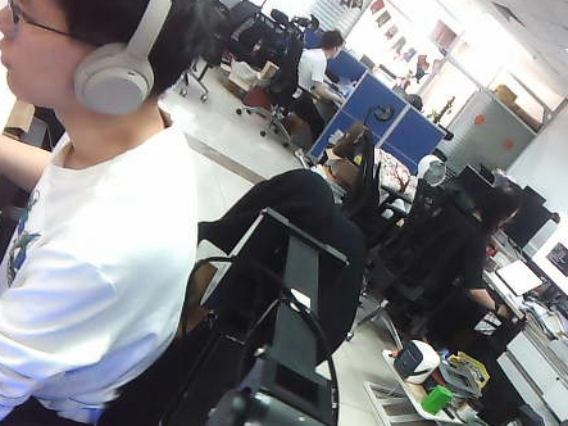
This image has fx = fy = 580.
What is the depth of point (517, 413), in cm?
310.6
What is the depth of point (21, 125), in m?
1.646
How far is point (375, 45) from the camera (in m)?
6.873
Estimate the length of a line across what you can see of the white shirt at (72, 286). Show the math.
Actual span: about 28.3 cm
Edge pixels: (11, 245), (164, 348)
Apparent span = sqrt((164 - 11)^2 + (348 - 245)^2) = 184 px
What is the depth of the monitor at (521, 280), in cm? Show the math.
Actual span: about 23.0 cm
Edge pixels: (508, 265), (530, 289)
Apparent span = sqrt((530 - 508)^2 + (289 - 265)^2) = 33 px
Distance from the camera = focal length * actual span / apparent span = 580 * 23.0 / 33 = 404.2 cm
